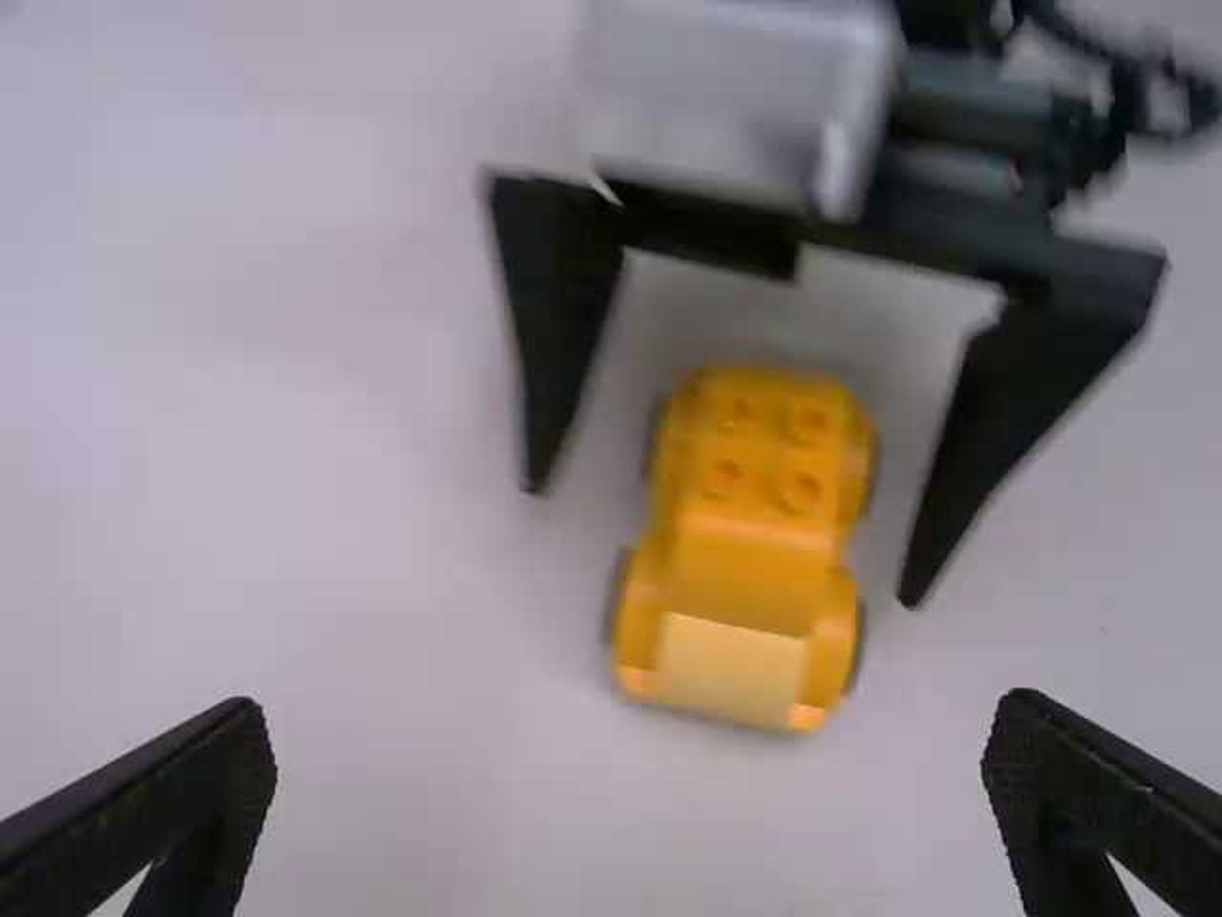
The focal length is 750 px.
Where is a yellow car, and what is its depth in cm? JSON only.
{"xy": [745, 554], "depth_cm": 15.9}
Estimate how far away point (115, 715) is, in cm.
19.4
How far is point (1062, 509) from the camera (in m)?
0.217
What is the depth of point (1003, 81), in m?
0.142
